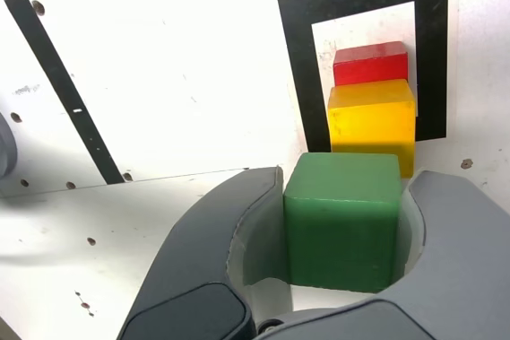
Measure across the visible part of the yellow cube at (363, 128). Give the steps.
Physical size ~ 3.9 cm
Edges: (329, 128), (414, 128)
Size in the image = 414 - 329 = 85 px
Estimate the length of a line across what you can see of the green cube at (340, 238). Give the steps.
Physical size ~ 5.2 cm
Edges: (339, 289), (344, 153)
Size in the image = sqrt((344 - 339)**2 + (289 - 153)**2) = 136 px
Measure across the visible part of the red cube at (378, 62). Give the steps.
Physical size ~ 3.8 cm
Edges: (334, 66), (407, 60)
Size in the image = sqrt((407 - 334)**2 + (66 - 60)**2) = 73 px
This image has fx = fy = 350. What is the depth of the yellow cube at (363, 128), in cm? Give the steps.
Depth = focal length * physical size / size in the image = 350 * 3.9 / 85 = 16.1 cm
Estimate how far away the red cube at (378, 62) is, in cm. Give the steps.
Depth = focal length * physical size / size in the image = 350 * 3.8 / 73 = 18.2 cm
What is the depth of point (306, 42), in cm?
22.4
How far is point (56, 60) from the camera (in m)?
0.26
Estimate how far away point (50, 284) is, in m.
0.42
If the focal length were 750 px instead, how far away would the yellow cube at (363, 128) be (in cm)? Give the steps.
Depth = focal length * physical size / size in the image = 750 * 3.9 / 85 = 34.4 cm
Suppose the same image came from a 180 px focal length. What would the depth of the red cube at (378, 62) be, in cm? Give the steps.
Depth = focal length * physical size / size in the image = 180 * 3.8 / 73 = 9.4 cm
